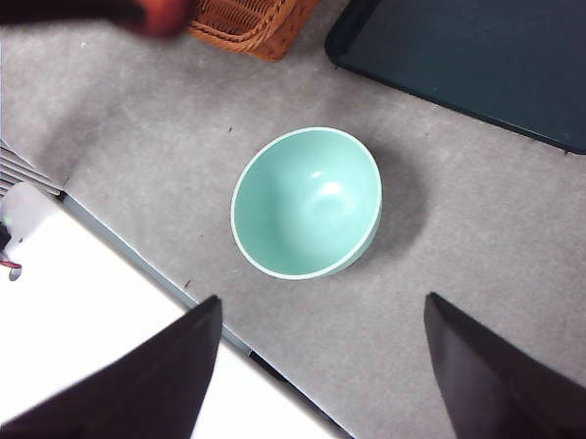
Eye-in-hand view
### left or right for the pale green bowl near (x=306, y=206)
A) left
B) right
A

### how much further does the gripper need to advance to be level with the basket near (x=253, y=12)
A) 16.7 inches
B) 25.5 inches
A

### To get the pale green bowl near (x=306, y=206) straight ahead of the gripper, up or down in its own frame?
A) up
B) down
B

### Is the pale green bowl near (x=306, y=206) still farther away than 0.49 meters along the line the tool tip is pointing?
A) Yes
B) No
B

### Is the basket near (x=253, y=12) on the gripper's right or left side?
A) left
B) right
A

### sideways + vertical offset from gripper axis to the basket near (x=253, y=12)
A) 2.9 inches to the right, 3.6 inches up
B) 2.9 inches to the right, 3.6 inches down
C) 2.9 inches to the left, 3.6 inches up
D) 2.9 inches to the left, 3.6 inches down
C

